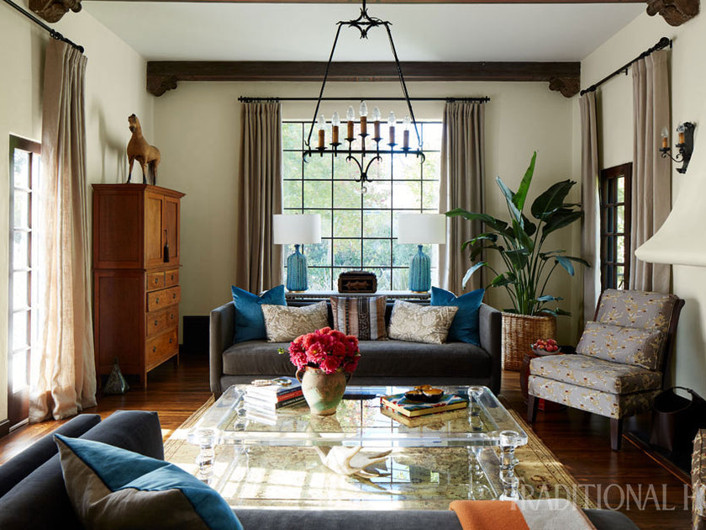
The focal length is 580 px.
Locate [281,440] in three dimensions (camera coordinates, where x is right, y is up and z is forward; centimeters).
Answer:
(-32, -79, 262)

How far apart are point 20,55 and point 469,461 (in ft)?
12.4

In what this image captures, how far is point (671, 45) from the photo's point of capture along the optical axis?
4157 mm

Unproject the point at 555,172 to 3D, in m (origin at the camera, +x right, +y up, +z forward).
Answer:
(2.23, 1.01, 6.27)

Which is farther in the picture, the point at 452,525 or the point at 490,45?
the point at 490,45

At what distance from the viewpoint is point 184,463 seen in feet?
10.5

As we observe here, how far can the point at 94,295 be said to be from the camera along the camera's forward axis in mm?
4905

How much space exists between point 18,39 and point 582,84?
5.07m

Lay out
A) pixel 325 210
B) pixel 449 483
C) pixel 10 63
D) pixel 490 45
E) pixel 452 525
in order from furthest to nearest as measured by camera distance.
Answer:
pixel 325 210 → pixel 490 45 → pixel 10 63 → pixel 449 483 → pixel 452 525

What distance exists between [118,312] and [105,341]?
0.27 meters

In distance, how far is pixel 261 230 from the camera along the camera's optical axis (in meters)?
6.24

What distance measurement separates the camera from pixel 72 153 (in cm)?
435

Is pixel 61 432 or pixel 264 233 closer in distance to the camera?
pixel 61 432

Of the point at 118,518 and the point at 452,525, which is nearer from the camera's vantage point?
the point at 118,518

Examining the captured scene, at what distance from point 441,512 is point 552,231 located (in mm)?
4910

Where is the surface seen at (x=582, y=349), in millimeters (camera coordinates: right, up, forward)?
(1634, -601, 4047)

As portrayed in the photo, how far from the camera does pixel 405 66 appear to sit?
6.11 m

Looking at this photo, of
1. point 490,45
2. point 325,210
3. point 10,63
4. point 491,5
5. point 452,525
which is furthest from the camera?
point 325,210

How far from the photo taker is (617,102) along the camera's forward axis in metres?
5.13

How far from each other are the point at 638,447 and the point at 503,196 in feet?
11.1

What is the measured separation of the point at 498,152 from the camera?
20.7 ft

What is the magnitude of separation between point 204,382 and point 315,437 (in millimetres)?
2818

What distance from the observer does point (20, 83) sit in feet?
12.8
